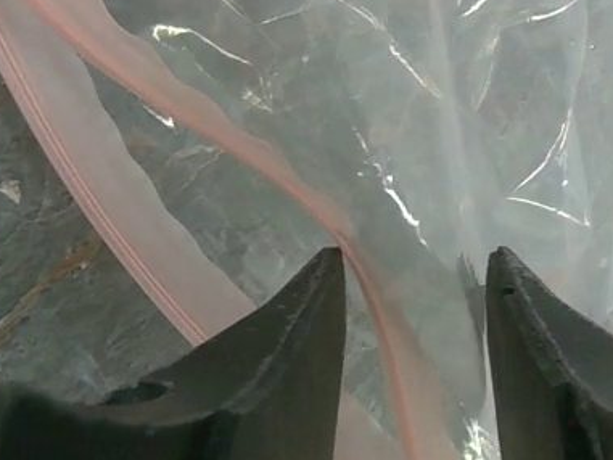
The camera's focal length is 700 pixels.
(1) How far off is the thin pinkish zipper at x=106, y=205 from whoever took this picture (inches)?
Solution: about 6.7 in
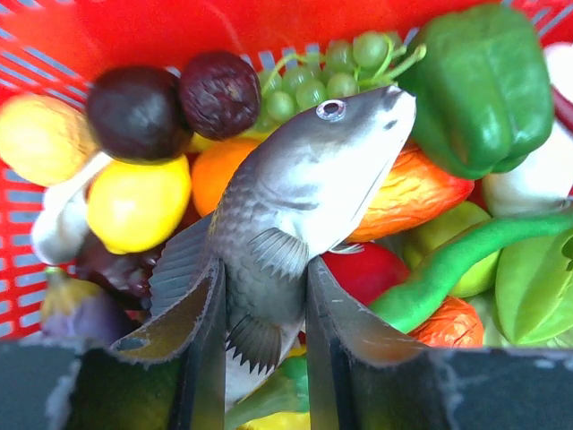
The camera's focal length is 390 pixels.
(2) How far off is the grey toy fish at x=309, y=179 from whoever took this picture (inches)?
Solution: about 5.1 in
